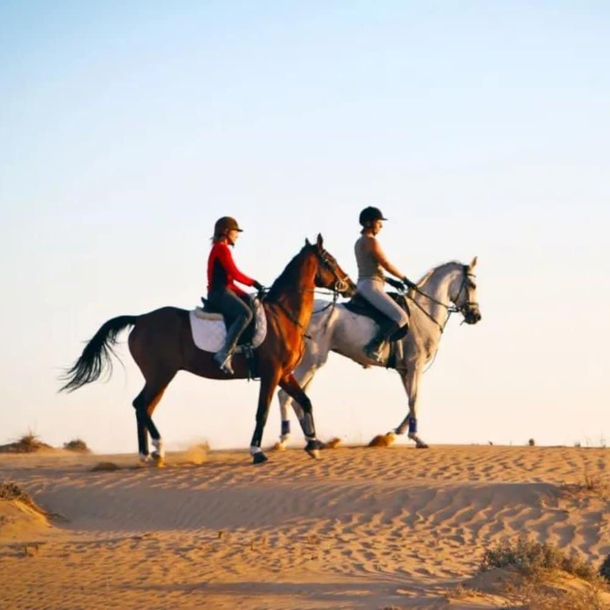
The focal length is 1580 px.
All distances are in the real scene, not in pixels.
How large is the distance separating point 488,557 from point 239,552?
10.0ft

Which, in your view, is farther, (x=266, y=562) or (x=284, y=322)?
(x=284, y=322)

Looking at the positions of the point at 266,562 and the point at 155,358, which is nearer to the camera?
the point at 266,562

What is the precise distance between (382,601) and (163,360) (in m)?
8.25

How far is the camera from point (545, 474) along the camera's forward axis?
66.5 feet

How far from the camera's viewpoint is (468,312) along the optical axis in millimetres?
23609

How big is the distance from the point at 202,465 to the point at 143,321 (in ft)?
7.10

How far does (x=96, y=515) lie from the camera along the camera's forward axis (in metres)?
19.7

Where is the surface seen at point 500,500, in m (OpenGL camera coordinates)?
(2.30, -2.30, -18.59)

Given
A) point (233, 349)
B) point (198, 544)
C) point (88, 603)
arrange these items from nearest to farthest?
point (88, 603)
point (198, 544)
point (233, 349)

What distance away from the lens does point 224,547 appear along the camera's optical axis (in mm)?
16547

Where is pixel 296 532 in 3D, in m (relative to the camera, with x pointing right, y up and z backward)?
(-0.10, -2.53, -17.59)

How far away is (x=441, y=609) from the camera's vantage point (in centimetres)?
1297

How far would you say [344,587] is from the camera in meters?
14.2

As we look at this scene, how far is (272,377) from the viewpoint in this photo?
20875 millimetres

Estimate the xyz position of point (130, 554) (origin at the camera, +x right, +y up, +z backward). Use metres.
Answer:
(-1.80, -2.58, -16.31)

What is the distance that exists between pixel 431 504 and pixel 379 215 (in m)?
5.23

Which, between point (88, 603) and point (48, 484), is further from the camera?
point (48, 484)

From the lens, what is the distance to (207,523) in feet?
60.9

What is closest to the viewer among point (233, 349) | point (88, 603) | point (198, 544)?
point (88, 603)

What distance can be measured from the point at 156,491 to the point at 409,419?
4.57 metres

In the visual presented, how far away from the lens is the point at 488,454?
22.2 meters

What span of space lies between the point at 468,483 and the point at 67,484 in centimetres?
546
